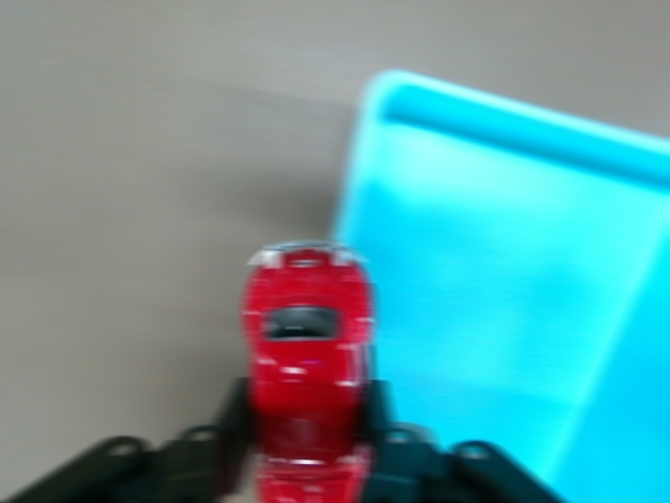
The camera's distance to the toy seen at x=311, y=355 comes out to 12.7 cm.
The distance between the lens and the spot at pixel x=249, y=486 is 38.0 cm.
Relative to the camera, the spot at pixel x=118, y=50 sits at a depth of 29.1 cm.
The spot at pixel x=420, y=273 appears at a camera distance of 32.1 cm.
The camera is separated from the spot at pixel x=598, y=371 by 33.1 cm.
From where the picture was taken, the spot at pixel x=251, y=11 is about 28.1 cm away.
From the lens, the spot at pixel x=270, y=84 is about 29.2 cm away.
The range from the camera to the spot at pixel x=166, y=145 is 30.6 cm.
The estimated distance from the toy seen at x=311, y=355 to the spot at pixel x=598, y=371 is 30.6 cm.
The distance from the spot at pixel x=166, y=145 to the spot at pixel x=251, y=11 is 11.1 cm.
